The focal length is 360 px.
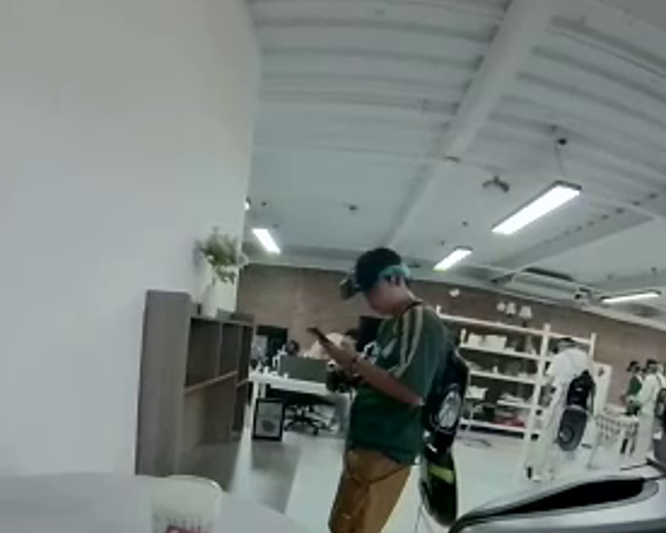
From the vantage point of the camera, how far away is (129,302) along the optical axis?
832mm

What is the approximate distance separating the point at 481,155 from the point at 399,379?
8.626 ft

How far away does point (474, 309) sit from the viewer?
4.845 metres

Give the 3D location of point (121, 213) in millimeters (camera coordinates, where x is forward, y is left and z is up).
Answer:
(793, 483, 149)

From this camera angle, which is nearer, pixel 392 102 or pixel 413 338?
pixel 413 338

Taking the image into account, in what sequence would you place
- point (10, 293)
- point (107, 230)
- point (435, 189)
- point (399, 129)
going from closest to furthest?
1. point (10, 293)
2. point (107, 230)
3. point (399, 129)
4. point (435, 189)

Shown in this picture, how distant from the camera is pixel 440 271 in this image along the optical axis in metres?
4.901

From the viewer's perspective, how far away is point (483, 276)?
195.58 inches

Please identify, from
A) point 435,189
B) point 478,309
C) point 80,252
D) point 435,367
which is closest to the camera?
point 80,252

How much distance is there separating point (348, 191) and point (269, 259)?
4.544 ft

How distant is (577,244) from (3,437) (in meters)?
5.274

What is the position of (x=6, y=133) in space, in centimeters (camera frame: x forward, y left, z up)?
(44.0, 47.4, 24.5)

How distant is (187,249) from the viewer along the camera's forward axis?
3.971 ft

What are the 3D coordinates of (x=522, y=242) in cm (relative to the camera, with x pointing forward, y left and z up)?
(496.2, -252.4, 41.0)

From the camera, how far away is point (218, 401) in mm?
1478

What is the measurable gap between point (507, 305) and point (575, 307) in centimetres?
118.4

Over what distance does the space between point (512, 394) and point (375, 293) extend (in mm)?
4274

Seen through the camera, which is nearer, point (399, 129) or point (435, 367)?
point (435, 367)

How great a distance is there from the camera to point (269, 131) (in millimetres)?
3205

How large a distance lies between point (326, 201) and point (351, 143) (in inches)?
49.81

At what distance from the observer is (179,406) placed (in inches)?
34.81

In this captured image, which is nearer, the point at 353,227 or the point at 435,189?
the point at 435,189

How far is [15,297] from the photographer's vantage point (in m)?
0.459
